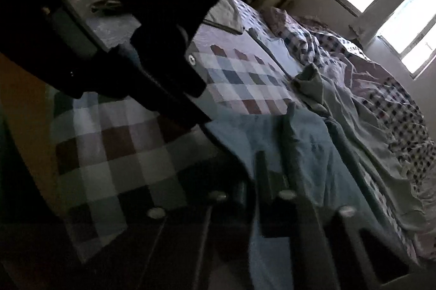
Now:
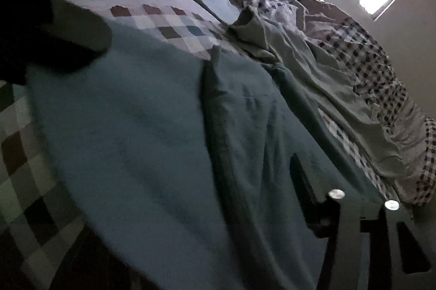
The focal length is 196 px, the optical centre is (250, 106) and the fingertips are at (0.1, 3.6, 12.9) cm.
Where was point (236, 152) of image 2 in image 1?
[306, 181]
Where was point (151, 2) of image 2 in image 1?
[239, 48]
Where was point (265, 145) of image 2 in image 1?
[326, 178]
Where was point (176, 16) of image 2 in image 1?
[258, 64]
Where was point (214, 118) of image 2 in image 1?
[290, 156]
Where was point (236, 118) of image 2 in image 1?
[305, 158]
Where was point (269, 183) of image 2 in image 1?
[327, 205]
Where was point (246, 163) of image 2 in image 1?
[313, 189]
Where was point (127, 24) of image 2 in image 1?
[226, 64]
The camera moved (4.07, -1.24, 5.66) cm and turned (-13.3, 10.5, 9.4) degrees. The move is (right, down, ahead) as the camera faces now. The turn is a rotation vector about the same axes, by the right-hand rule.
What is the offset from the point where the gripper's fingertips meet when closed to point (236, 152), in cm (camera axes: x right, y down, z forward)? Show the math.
Same point in image 1: (306, 181)
Lens distortion: too large to triangulate
Depth by eye ≈ 13.3 cm
Right of the camera = (x - centre x) × depth / focal length = (236 - 250) × 13.3 / 196 = -1.0 cm
Down from the camera = (y - centre y) × depth / focal length = (152 - 106) × 13.3 / 196 = 3.1 cm
From the fingertips = (right, down, depth) - fingertips = (-1.0, 3.1, 13.3) - (0.1, 3.6, 12.9) = (-1.1, -0.5, 0.4) cm
Would closing now pinch that exact spot? yes
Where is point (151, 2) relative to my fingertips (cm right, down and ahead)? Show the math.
Same point in image 1: (239, 48)
Lens distortion: too large to triangulate
Depth by eye ≈ 20.6 cm
Right of the camera ≈ -13.0 cm
Down from the camera ≈ -13.6 cm
From the fingertips = (right, down, depth) - fingertips = (-13.0, -13.6, 20.6) - (0.1, 3.6, 12.9) = (-13.1, -17.2, 7.7) cm
Would closing now pinch that exact spot? no
